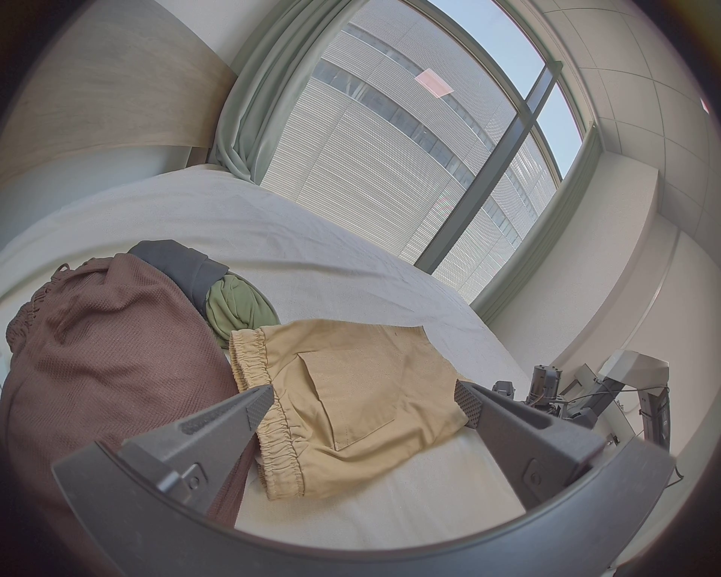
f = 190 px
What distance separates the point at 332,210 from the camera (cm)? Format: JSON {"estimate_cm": 118.7}
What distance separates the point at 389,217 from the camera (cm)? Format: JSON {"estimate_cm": 130.3}
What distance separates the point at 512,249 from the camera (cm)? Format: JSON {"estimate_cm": 161.8}
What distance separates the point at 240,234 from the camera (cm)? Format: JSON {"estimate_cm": 41.7}
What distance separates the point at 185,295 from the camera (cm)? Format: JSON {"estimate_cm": 17.7}
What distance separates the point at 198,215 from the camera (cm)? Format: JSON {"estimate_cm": 37.0}
